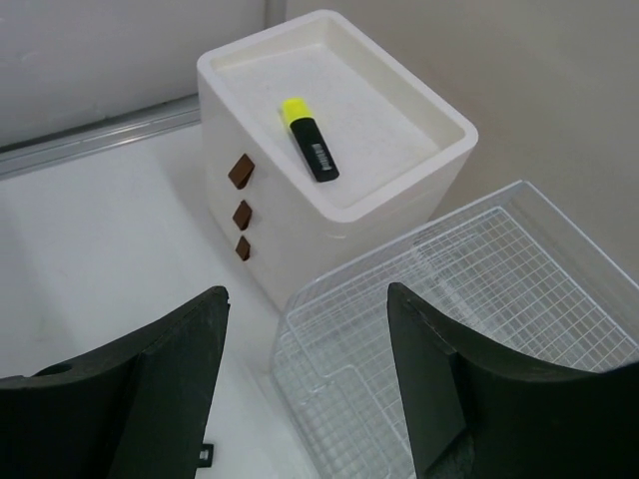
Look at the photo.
does the drawer box seen at (300,229) fall within 100 mm of gripper tips
(yes/no) Answer: No
Along the gripper's forward direction, how far do the fingertips have left to the yellow highlighter seen at (311,146)? Answer: 235 mm
